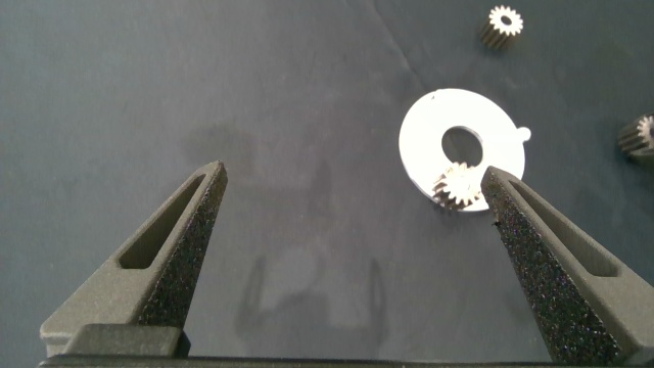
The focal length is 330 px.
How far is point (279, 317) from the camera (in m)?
0.284
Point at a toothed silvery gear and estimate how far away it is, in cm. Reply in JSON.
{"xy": [503, 27], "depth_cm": 38.8}
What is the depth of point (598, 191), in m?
0.362
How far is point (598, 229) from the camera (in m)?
0.348
